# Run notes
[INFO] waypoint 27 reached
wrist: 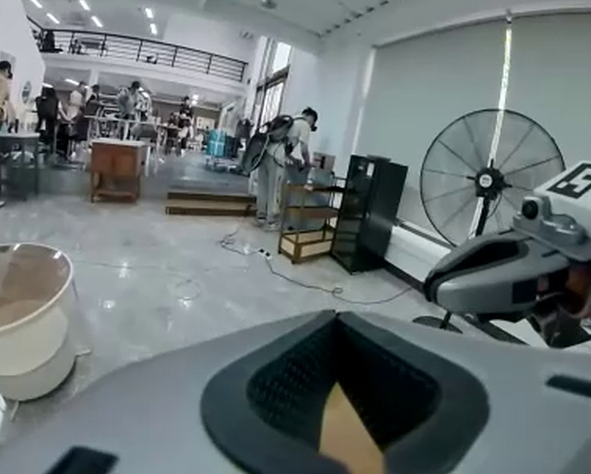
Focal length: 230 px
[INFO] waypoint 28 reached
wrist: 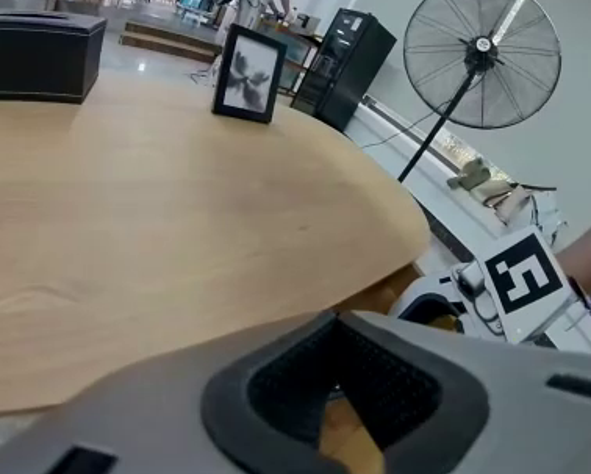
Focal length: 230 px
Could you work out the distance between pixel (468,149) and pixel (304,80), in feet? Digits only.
4.8
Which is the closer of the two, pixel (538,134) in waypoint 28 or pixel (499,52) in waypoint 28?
pixel (499,52) in waypoint 28
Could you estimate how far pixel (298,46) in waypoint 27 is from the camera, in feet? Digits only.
9.8
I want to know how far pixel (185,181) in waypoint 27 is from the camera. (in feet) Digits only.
11.6
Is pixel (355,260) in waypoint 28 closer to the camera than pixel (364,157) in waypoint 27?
yep
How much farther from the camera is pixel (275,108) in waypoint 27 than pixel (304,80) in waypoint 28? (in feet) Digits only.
8.8
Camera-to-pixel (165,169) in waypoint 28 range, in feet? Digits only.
0.7
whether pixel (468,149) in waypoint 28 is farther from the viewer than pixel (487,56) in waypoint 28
yep
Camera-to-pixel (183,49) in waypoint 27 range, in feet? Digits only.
12.2
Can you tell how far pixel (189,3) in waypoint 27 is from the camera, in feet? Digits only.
7.0
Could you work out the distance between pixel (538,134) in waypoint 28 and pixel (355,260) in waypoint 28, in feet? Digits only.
5.8
